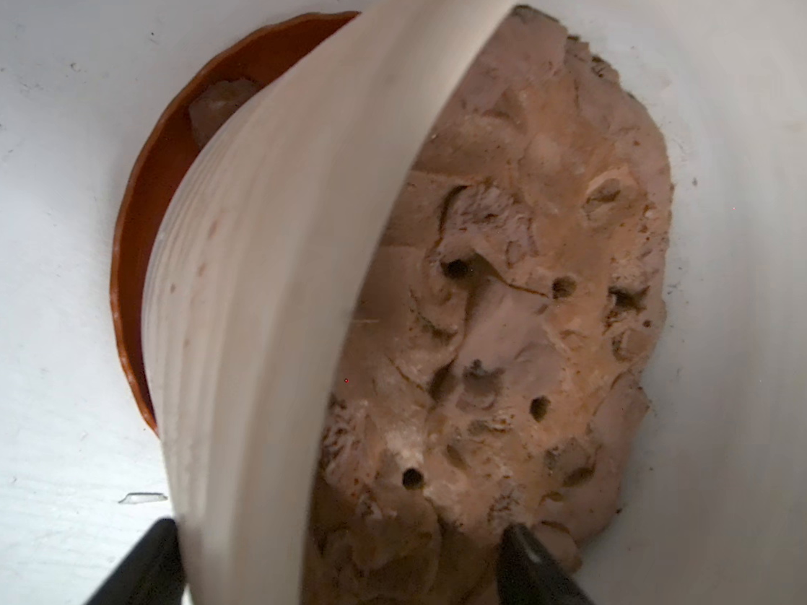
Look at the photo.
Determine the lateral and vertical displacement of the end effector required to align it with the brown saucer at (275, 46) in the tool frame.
It's 30 millimeters left and 73 millimeters up.
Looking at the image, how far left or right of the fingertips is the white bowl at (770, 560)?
Just about 125 millimeters right.
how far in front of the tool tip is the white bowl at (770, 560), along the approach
28 millimeters or so.
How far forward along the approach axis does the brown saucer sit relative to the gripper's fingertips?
164 millimeters ahead.
